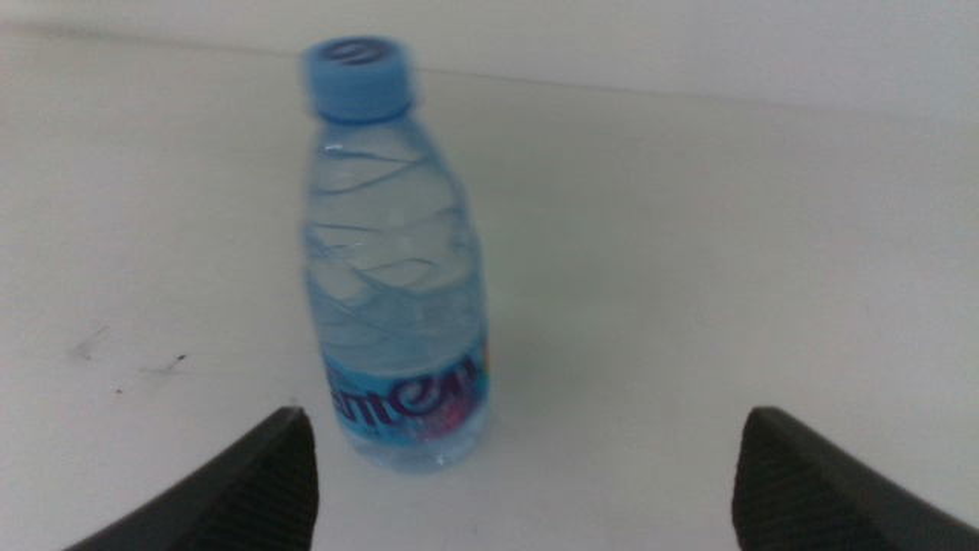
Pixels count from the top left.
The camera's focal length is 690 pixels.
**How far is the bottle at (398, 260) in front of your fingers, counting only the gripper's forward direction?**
around 0.105m

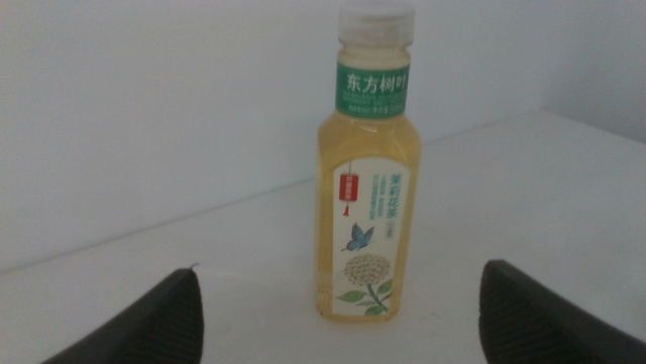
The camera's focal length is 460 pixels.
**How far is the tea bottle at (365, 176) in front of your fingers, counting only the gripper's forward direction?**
around 0.139m

